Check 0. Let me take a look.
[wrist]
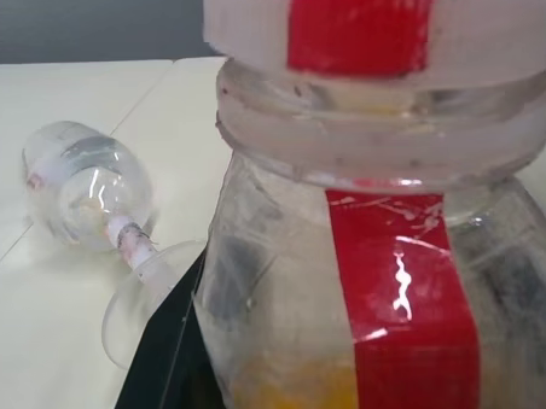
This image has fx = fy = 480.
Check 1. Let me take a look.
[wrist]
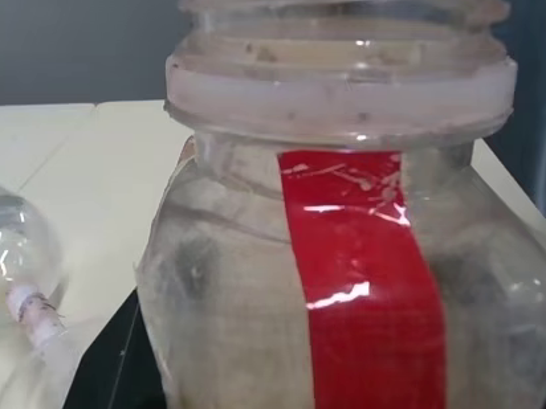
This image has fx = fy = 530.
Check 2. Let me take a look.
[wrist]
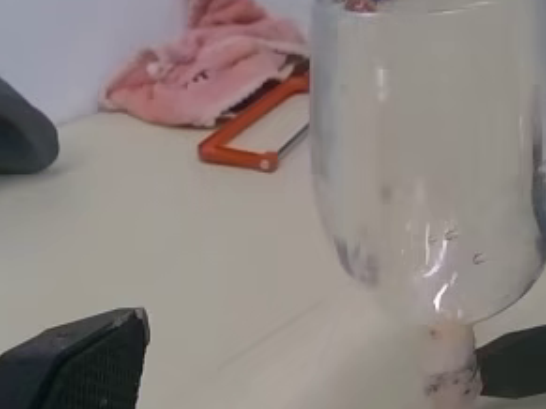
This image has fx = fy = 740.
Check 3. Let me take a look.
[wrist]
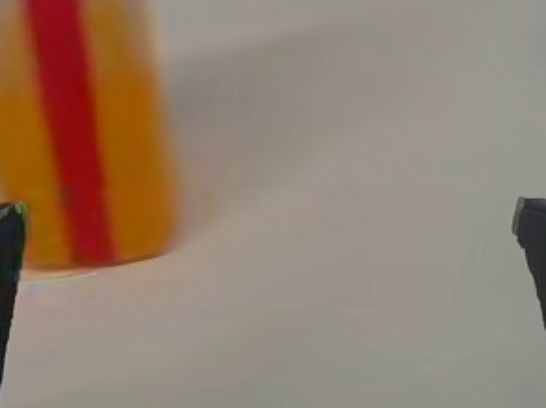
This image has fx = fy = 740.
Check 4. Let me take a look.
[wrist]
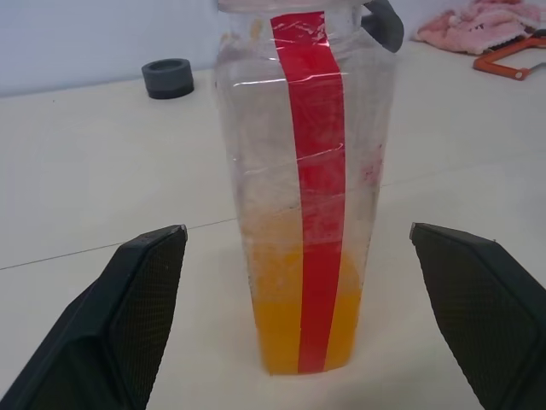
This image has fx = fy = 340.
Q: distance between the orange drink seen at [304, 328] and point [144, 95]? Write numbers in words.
four hundred fifteen millimetres
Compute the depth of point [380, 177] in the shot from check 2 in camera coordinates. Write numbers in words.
one hundred seventy-seven millimetres
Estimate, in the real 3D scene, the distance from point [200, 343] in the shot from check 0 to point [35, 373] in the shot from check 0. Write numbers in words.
two hundred eight millimetres
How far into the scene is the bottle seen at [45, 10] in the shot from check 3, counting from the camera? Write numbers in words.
one hundred forty-four millimetres
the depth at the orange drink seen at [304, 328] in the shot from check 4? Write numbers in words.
one hundred twenty-five millimetres
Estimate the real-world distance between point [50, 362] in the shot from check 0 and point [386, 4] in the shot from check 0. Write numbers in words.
two hundred forty millimetres
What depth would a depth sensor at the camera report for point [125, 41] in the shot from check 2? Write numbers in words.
six hundred ninety-two millimetres
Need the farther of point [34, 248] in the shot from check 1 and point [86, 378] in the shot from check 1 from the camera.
point [34, 248] in the shot from check 1
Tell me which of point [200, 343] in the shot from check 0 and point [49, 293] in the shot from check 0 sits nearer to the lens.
point [200, 343] in the shot from check 0
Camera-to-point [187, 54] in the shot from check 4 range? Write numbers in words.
five hundred seven millimetres
